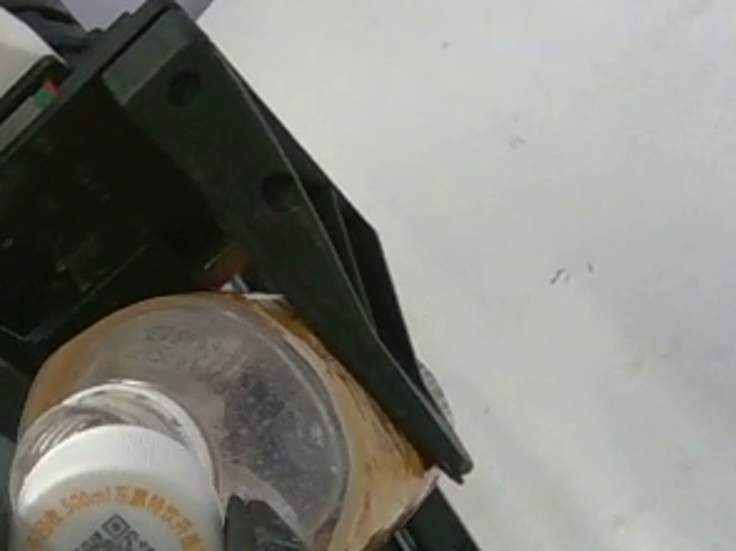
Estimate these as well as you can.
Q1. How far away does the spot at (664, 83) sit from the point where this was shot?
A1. Roughly 56 centimetres.

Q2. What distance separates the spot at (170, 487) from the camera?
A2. Roughly 13 centimetres.

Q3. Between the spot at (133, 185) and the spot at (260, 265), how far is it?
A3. Roughly 4 centimetres.

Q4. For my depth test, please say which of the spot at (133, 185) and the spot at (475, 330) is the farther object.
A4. The spot at (475, 330).

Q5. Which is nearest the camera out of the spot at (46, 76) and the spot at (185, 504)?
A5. The spot at (185, 504).

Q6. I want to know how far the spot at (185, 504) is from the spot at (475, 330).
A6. Roughly 44 centimetres.

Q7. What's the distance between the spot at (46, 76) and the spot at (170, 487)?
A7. Roughly 13 centimetres.

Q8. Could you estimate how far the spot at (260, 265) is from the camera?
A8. Roughly 24 centimetres.

